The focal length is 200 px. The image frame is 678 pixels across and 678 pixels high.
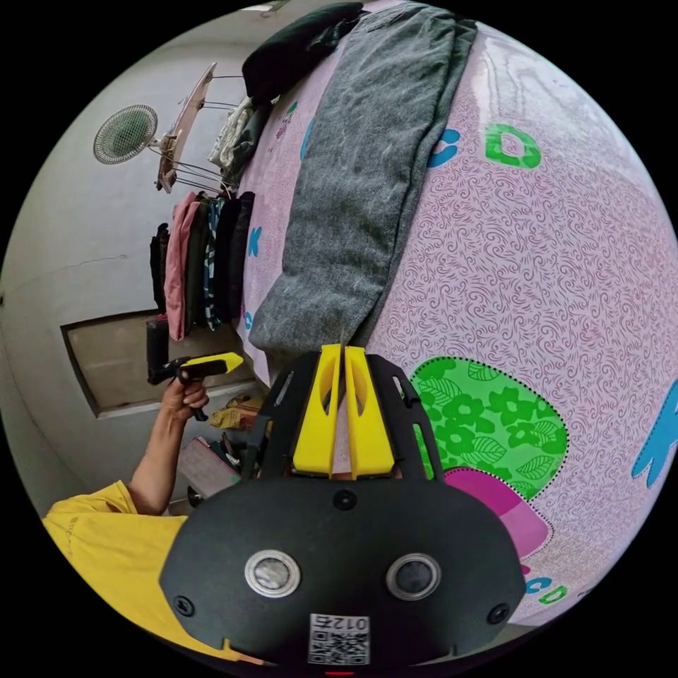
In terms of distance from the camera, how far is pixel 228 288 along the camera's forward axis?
17.64 inches

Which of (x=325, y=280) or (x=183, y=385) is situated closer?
(x=325, y=280)

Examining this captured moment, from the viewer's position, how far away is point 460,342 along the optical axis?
0.340ft

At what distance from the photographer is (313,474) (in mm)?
57

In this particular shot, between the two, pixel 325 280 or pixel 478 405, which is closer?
pixel 478 405

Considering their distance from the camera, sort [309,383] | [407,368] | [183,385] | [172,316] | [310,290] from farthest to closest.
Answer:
[172,316] → [183,385] → [310,290] → [407,368] → [309,383]

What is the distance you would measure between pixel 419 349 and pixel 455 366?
2.6 cm

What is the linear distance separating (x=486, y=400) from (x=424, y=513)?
0.09 metres

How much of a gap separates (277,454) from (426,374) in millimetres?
101

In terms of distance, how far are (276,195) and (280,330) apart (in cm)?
27.2

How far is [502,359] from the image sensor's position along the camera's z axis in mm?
89

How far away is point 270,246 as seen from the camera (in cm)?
31.2

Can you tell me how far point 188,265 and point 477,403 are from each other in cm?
53.8

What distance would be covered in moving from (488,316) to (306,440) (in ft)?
0.36

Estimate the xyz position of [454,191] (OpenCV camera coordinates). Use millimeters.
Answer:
(72, -95, 87)

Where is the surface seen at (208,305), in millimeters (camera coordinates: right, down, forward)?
(-327, -99, 432)

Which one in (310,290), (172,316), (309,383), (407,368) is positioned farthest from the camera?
(172,316)

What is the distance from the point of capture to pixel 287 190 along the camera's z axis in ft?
0.82

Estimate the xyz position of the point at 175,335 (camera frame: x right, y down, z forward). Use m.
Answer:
(-0.409, -0.023, 0.399)

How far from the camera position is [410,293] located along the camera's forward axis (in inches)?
4.81

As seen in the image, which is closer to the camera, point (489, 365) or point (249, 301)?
point (489, 365)

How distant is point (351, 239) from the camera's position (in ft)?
0.48

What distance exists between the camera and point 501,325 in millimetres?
87
